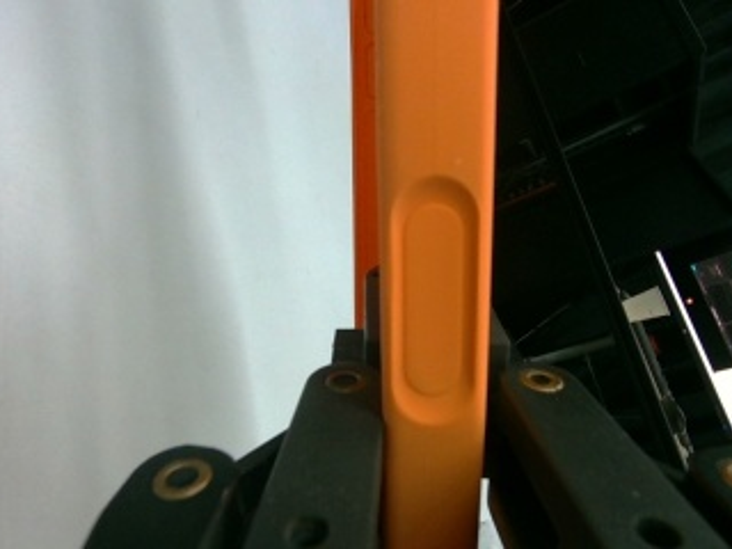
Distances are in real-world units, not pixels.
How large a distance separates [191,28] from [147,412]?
7.53 inches

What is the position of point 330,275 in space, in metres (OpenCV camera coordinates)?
(-0.019, 0.001, 0.277)

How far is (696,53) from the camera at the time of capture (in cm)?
131.6

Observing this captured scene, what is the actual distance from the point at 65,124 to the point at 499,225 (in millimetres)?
1962

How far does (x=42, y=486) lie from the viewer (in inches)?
4.87

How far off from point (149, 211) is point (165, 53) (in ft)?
0.286

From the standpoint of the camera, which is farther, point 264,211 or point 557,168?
point 557,168

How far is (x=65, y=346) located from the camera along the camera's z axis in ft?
0.462

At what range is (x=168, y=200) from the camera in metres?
0.194

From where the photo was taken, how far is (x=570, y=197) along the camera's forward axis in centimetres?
112.8

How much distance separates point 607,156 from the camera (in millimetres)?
1926

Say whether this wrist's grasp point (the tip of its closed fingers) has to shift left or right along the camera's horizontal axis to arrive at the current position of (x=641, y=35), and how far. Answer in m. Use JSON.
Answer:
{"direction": "right", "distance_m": 0.765}

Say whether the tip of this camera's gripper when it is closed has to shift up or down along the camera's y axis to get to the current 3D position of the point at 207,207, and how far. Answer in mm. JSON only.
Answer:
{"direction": "up", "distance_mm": 35}

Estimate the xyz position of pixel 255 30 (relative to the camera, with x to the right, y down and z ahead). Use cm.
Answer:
(-6.8, -15.0, 30.5)

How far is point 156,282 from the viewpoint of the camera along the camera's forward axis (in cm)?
17.5

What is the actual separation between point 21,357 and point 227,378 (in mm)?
70

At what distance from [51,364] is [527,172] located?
2074mm

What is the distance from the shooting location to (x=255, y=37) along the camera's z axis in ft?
0.988

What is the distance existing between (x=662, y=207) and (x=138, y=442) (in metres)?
1.787

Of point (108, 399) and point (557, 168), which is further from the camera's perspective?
point (557, 168)

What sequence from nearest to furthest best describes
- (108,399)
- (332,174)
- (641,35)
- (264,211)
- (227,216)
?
(108,399) → (227,216) → (264,211) → (332,174) → (641,35)

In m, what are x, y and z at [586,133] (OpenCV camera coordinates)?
(0.879, -0.560, 1.954)

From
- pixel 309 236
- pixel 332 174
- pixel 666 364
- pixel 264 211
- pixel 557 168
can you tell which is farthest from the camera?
pixel 666 364

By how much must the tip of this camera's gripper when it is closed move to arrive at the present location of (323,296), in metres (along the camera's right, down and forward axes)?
(-0.033, 0.005, 0.152)

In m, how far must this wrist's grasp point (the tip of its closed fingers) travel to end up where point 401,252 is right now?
0.057

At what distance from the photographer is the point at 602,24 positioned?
1409 millimetres

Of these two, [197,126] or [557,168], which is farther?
[557,168]
